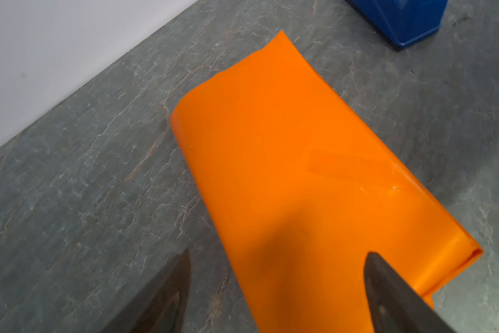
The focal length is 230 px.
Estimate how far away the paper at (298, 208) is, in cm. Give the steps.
True size: about 13.0 cm
Opposite edges: (232, 269), (376, 136)
Size in the image = sqrt((376 - 232)^2 + (269 - 136)^2) = 196 px
Depth = focal length * true size / size in the image = 230 * 13.0 / 196 = 15.3 cm
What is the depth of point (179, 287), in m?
0.08
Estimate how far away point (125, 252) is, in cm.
24.2
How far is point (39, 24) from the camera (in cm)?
31.4
